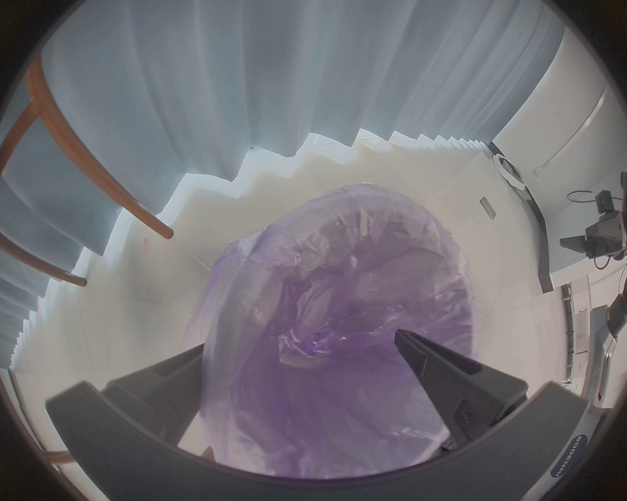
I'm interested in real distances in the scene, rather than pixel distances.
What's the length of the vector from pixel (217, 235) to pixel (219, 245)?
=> 2.5 centimetres.
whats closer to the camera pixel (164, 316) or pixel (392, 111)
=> Pixel (164, 316).
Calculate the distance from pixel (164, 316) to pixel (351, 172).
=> 61.6 centimetres.
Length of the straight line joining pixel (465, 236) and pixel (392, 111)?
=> 51.9 centimetres.
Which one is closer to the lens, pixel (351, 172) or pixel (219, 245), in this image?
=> Pixel (219, 245).
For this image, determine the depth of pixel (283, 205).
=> 40.6 centimetres.
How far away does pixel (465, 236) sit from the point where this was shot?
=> 48.7 centimetres.
